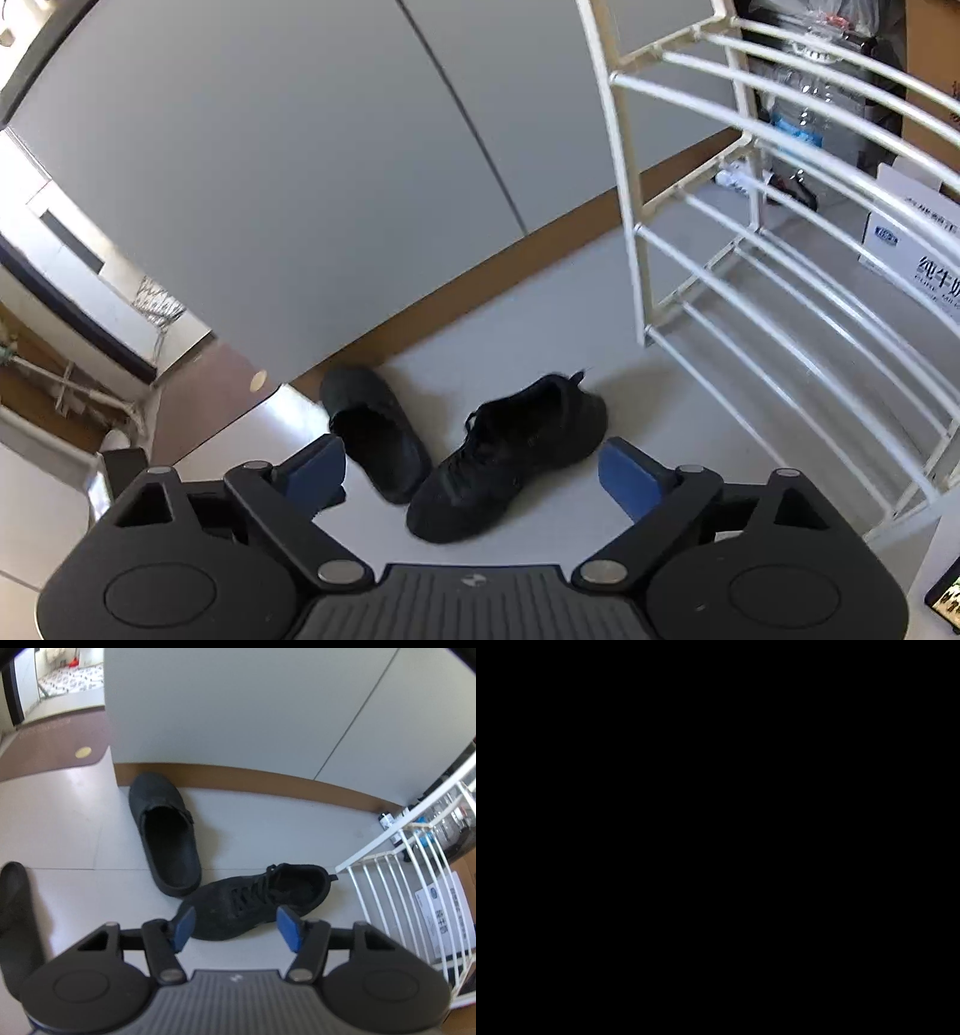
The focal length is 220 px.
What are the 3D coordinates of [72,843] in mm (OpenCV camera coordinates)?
(-388, -37, 409)

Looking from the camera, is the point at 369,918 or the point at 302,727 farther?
the point at 369,918

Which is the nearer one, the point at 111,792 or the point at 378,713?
the point at 378,713

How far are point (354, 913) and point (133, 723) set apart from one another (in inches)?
26.97

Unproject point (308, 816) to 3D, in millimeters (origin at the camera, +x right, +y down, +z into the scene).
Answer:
(207, -126, 630)

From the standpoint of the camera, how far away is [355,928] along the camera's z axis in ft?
0.289

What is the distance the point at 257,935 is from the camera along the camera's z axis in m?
0.438

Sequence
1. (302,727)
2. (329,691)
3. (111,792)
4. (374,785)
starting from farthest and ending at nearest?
(374,785) > (111,792) > (302,727) > (329,691)

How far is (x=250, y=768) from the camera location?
0.507 meters

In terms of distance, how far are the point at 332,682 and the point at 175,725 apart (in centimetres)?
32.0

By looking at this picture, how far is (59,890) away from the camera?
358 millimetres

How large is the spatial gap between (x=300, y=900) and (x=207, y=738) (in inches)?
14.78

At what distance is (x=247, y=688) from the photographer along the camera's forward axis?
31.3cm

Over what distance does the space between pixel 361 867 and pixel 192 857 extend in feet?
1.597

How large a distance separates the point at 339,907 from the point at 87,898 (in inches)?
23.04

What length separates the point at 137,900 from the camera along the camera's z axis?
40.5cm

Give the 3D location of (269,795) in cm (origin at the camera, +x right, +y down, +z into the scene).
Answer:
(8.8, -18.3, 61.9)

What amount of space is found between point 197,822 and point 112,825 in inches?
8.22

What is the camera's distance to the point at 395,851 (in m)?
0.567

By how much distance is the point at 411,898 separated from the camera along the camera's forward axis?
59.6 centimetres

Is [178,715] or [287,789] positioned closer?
[178,715]

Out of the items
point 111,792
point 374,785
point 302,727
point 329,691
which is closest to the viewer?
point 329,691

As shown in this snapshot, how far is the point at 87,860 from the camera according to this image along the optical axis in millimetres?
405
